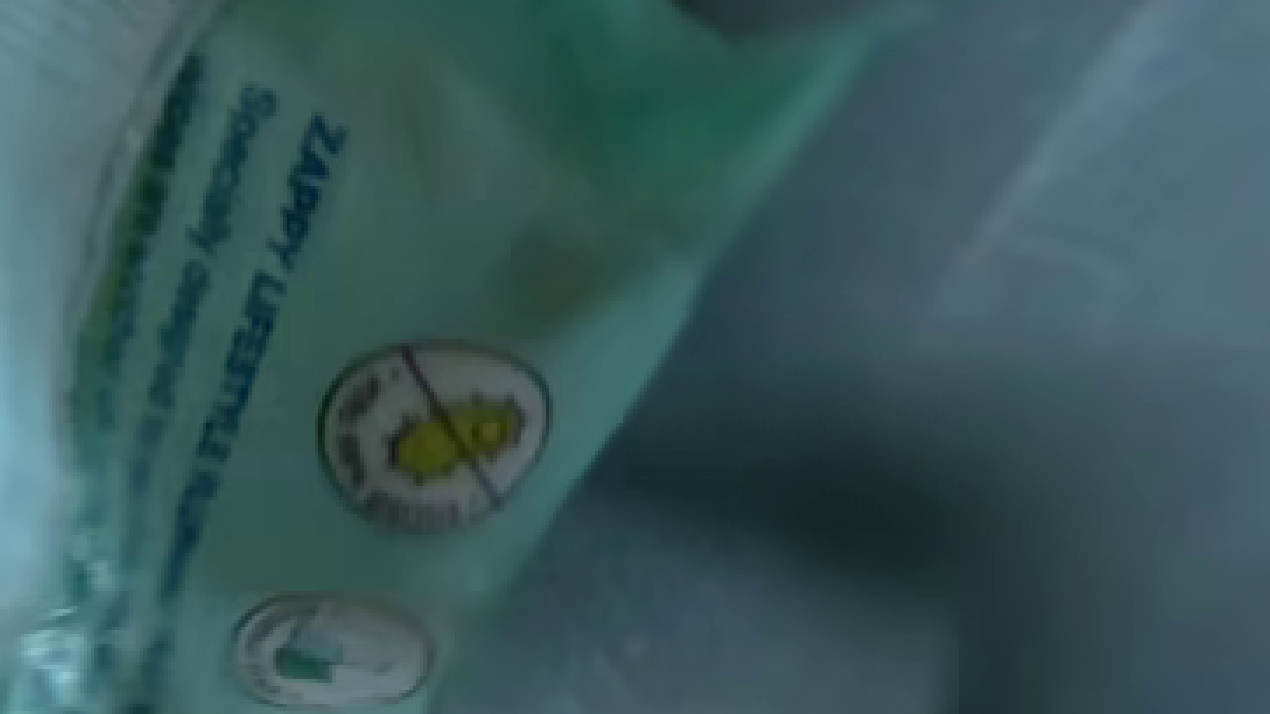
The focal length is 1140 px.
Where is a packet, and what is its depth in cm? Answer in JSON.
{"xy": [453, 173], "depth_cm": 7.0}
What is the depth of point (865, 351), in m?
0.087
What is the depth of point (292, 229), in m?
0.070
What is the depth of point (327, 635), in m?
0.083
